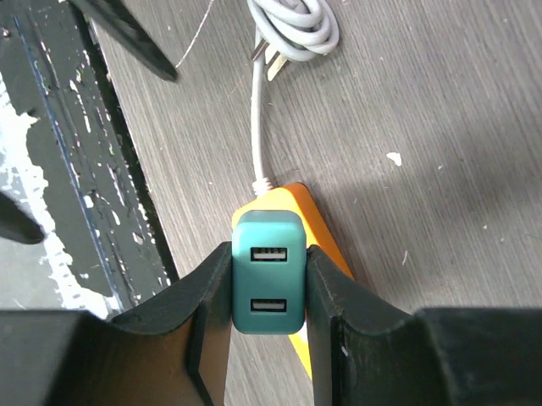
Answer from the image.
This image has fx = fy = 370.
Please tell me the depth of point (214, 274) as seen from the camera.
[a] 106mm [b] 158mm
[a]
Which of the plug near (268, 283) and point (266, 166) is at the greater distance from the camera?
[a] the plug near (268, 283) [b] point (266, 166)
[b]
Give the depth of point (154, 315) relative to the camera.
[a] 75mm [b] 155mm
[a]
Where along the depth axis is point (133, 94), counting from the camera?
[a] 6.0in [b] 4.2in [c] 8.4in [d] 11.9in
[d]
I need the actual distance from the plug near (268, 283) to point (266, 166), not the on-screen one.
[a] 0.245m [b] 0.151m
[b]
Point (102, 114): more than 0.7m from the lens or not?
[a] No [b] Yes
[a]
